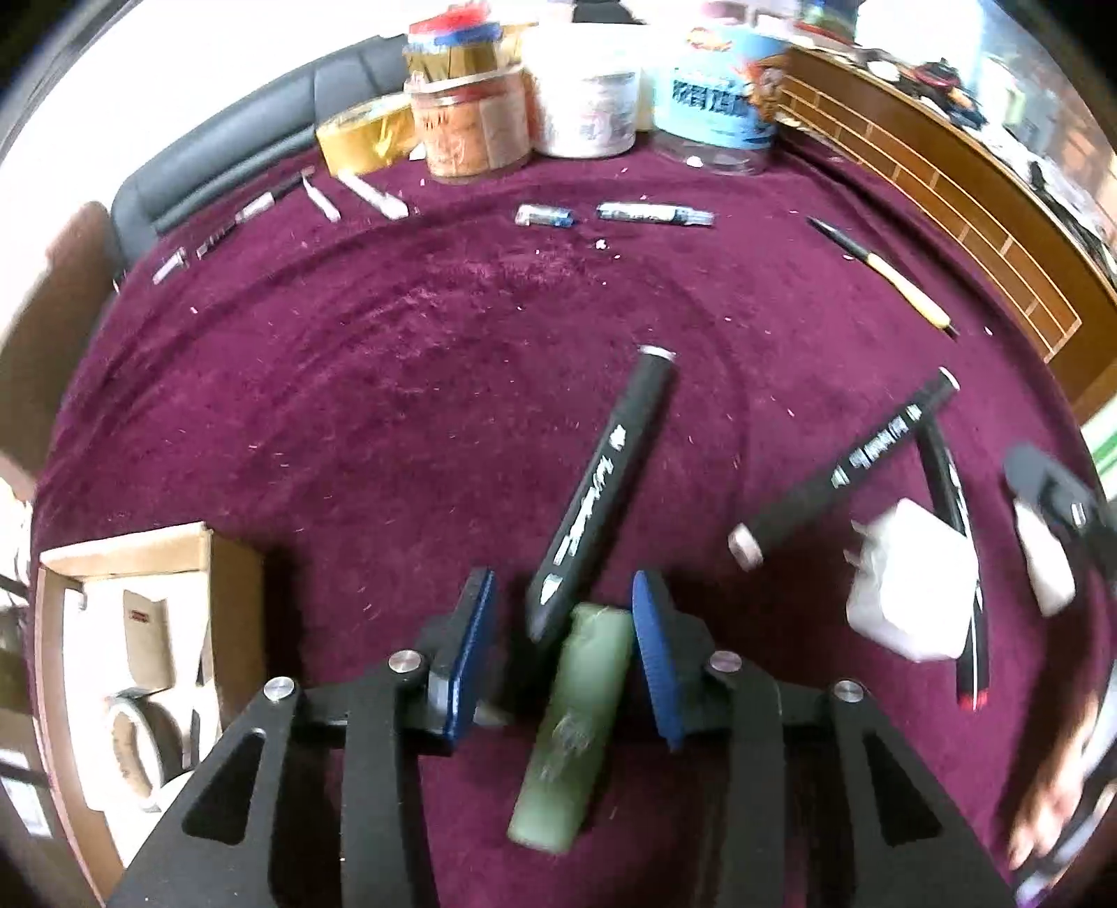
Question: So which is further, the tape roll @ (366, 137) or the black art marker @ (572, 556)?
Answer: the tape roll

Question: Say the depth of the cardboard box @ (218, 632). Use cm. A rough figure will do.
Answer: 10 centimetres

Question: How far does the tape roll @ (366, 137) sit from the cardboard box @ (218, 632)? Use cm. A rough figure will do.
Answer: 37 centimetres

